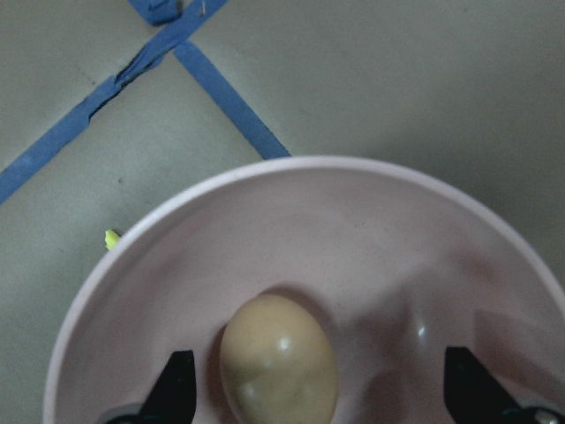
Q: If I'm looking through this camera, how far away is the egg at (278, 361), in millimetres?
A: around 144 millimetres
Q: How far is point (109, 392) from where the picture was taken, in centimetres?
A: around 13.2 centimetres
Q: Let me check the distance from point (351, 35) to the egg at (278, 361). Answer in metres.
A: around 0.134 metres
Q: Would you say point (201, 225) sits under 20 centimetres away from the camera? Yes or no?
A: yes
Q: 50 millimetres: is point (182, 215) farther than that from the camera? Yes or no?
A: yes
